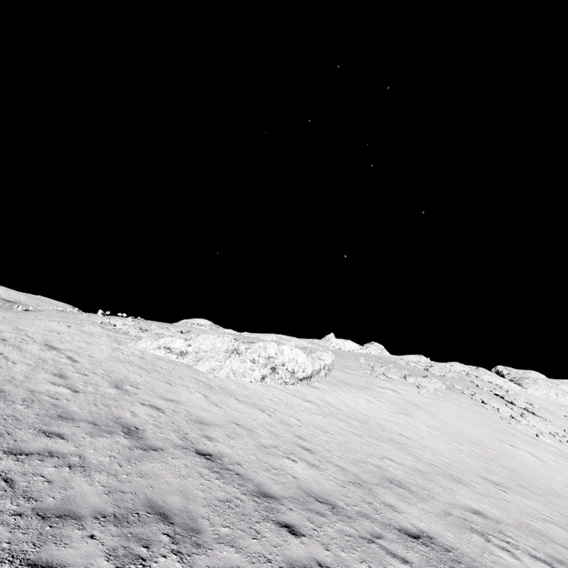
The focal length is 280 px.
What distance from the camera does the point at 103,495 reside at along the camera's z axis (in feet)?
16.9

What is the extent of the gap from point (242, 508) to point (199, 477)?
1.35 m

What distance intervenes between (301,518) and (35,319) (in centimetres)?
2124

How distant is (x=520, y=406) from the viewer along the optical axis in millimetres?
31922

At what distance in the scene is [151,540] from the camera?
14.7 ft

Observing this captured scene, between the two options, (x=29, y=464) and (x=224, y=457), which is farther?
(x=224, y=457)

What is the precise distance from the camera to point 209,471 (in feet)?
23.5

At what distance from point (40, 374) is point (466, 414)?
27318mm

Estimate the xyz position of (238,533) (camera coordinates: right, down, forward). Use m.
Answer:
(-0.84, 4.59, 5.22)

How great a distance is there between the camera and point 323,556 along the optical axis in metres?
5.35

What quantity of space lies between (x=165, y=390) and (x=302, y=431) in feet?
20.5

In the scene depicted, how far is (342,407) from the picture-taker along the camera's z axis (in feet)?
56.4

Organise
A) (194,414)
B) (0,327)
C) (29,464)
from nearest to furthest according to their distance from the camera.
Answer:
1. (29,464)
2. (194,414)
3. (0,327)

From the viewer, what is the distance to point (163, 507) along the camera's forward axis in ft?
17.5

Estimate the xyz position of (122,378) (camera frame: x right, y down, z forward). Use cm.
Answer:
(-711, 415, 1246)

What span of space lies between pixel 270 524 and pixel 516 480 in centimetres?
1527

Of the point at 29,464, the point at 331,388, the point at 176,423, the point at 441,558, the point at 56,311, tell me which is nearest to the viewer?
the point at 29,464

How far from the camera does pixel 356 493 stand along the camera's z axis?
838cm

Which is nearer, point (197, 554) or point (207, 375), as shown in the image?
point (197, 554)

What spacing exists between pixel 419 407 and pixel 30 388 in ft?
74.3

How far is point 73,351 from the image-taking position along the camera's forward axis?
1433cm

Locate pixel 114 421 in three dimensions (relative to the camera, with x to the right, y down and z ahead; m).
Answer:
(-5.05, 4.09, 8.48)

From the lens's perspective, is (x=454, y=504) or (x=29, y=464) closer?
(x=29, y=464)
